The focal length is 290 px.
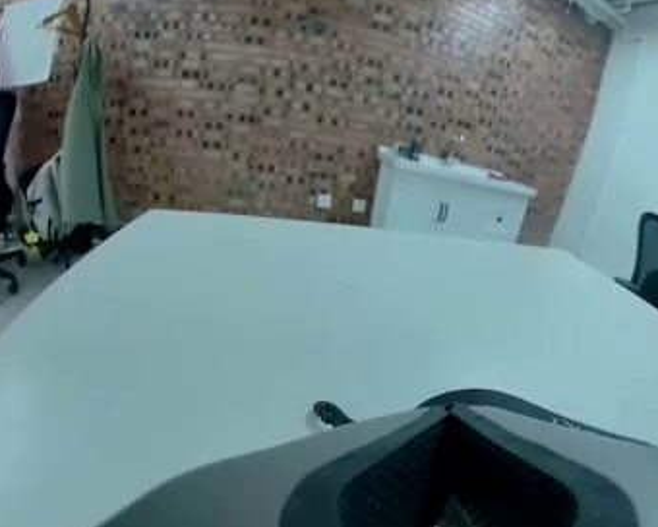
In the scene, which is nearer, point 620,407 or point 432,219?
point 620,407

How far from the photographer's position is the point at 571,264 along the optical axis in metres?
0.424

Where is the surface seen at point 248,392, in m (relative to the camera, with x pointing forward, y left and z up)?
(0.188, 0.054, -0.080)

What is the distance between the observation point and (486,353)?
221 mm

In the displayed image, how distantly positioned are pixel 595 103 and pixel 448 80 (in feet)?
4.656

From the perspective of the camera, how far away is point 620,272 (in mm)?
1398

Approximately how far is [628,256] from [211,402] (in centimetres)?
241.5

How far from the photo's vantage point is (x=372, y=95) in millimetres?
1722

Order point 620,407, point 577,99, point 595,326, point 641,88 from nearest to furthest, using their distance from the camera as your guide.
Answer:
1. point 620,407
2. point 595,326
3. point 641,88
4. point 577,99

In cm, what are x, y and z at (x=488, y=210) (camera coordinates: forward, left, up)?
(158.1, -94.8, 33.6)

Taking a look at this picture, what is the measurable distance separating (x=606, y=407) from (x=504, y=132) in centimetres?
222.6

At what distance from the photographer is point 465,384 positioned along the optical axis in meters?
0.192

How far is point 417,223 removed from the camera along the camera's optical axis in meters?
1.621

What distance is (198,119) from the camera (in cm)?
178.6

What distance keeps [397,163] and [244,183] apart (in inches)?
40.35

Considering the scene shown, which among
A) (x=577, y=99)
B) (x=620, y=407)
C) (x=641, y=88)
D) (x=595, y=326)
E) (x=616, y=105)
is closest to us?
(x=620, y=407)

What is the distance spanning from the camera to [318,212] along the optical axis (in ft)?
6.747

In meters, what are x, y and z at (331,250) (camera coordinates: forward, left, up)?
(0.387, -0.003, 0.016)

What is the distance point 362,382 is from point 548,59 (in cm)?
259.2

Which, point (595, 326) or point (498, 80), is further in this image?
point (498, 80)

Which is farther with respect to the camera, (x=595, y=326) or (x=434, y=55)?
(x=434, y=55)

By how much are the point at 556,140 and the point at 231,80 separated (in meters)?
2.408

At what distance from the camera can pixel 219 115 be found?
178.1 cm
